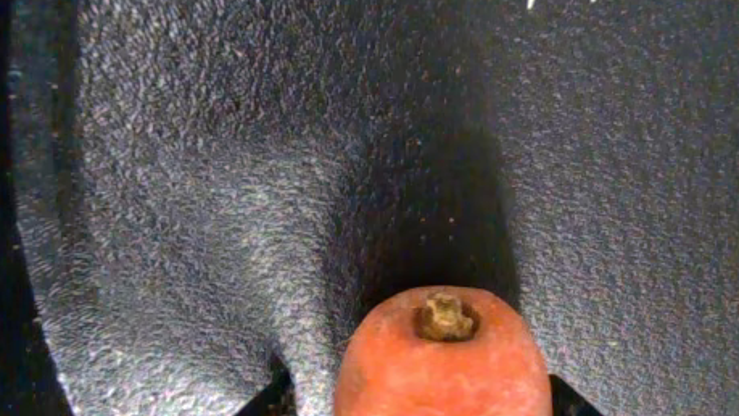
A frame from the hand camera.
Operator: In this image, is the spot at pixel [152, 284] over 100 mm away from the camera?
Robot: No
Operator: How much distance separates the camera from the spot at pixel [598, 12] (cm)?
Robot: 7.5
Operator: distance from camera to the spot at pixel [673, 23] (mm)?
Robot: 77
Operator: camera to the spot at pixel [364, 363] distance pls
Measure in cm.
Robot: 7.9
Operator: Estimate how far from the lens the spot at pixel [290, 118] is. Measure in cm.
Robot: 7.6
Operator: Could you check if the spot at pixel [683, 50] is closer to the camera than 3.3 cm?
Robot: No
